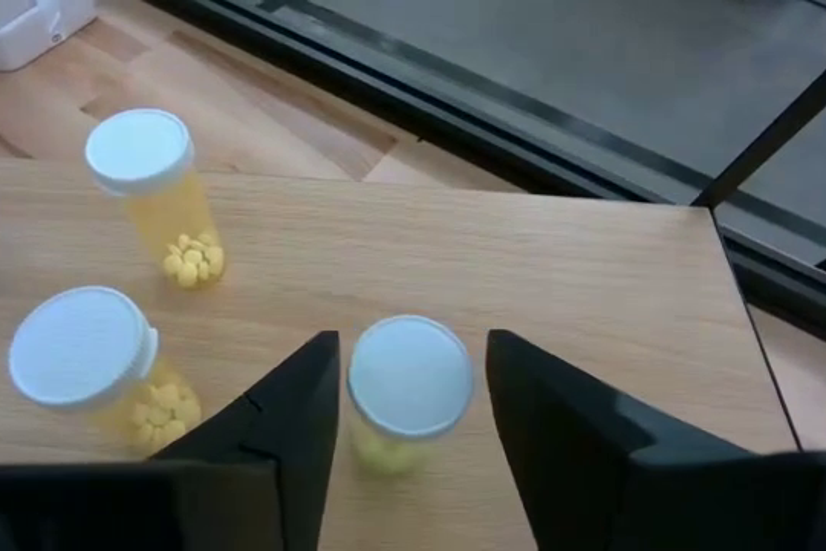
Question: To hide the small bottle at 138,146, which half of the photo should you cover, the left or right?
Answer: left

Question: If the camera pans left, does the small bottle at 138,146 leave the frame later or earlier than whatever is at the centre right now?
Answer: later

